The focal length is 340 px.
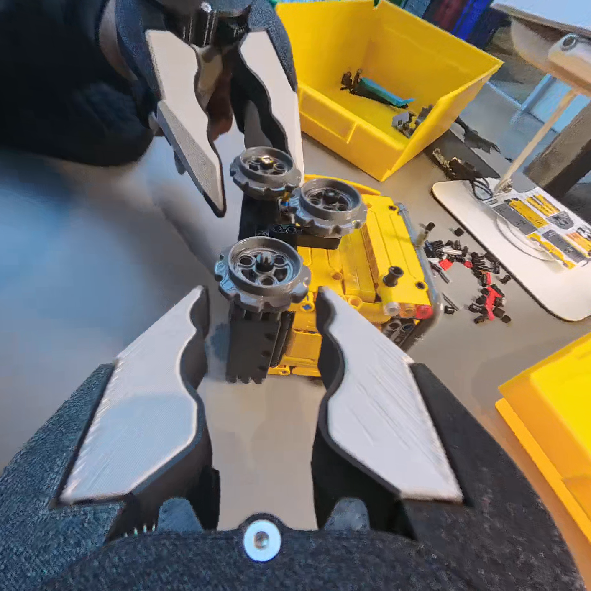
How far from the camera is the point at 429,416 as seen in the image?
0.078m

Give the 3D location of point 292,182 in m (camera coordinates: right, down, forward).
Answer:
(-0.003, -0.057, 0.182)

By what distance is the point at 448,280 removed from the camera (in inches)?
13.76

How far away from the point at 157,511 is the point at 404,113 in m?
0.592

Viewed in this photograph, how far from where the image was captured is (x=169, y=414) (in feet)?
0.239

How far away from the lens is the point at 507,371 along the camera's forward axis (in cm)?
29.9

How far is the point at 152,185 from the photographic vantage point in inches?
12.13

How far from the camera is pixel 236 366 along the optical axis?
187mm

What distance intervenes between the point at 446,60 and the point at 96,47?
1.705 ft

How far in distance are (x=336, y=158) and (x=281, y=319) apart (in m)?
0.335

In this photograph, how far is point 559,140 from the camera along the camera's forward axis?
7.465 ft

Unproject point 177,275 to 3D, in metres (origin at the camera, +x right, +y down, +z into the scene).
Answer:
(-0.092, -0.014, 0.253)

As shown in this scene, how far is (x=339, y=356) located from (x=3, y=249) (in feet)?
0.826

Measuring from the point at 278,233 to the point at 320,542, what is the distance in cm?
14.3

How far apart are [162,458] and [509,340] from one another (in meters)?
0.343

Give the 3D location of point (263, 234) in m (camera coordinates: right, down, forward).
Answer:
(-0.017, -0.030, 0.174)

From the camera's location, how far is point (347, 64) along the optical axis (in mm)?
588

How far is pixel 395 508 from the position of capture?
62mm
